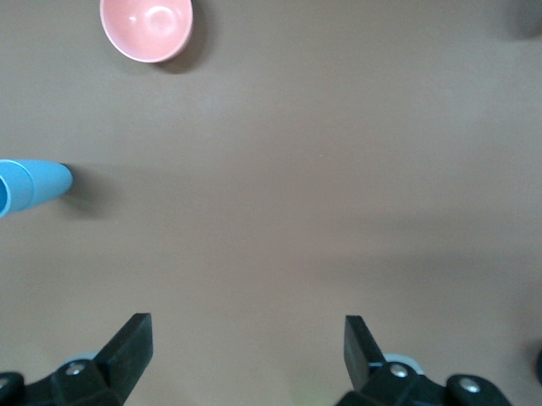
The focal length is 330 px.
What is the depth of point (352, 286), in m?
0.597
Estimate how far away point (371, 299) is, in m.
0.601
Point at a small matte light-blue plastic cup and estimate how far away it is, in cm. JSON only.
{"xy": [30, 182], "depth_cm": 47.2}
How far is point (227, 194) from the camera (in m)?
0.574
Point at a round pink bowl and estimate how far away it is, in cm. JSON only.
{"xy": [149, 30], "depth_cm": 51.2}
